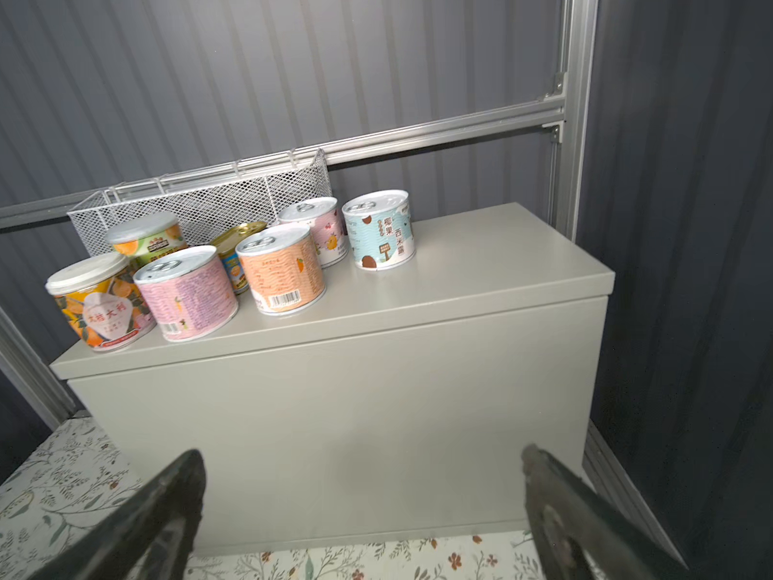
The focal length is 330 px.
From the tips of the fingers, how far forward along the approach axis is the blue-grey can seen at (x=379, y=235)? 263 mm
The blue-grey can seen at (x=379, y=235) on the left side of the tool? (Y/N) N
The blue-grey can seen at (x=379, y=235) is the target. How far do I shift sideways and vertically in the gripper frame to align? right: 18 mm, down: 25 mm
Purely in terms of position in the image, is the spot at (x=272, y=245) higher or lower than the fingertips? higher
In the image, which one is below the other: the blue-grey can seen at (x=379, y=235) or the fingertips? the fingertips
